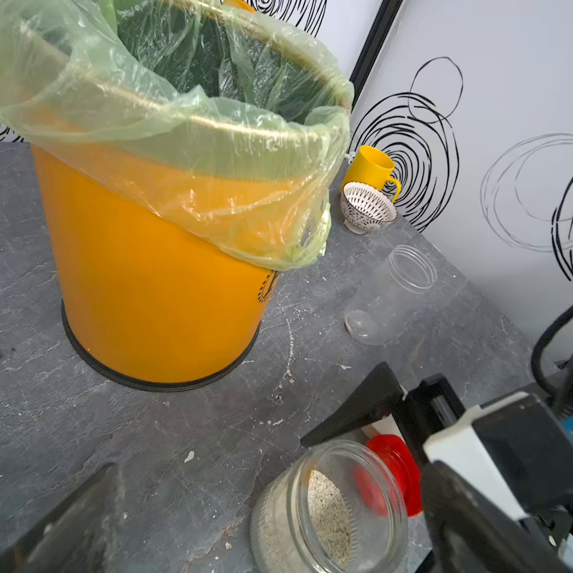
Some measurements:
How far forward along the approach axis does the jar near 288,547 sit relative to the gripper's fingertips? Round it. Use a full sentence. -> Only counting the approach direction, the jar near 288,547 is forward of the fingertip plane by 2 inches.
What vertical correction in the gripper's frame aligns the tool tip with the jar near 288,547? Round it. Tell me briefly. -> It's 6 inches down.
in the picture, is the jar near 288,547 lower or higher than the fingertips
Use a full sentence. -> In the picture, the jar near 288,547 appears lower than the fingertips.
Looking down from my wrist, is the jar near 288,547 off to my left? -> No.
